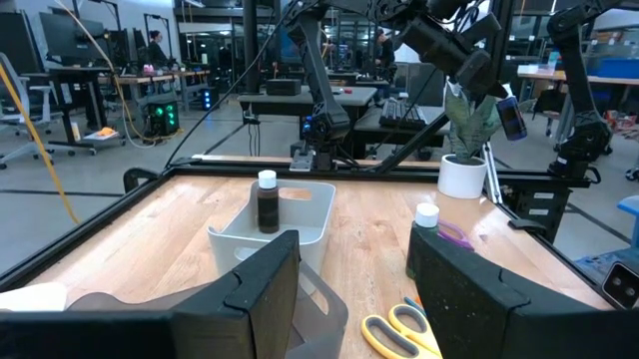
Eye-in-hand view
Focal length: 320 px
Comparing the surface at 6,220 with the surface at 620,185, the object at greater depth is the surface at 620,185.
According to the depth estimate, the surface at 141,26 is 14.0 ft from the camera.
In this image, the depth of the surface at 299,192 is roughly 2.0 ft.
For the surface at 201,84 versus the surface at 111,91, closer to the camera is the surface at 111,91.
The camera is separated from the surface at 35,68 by 10.8 ft.
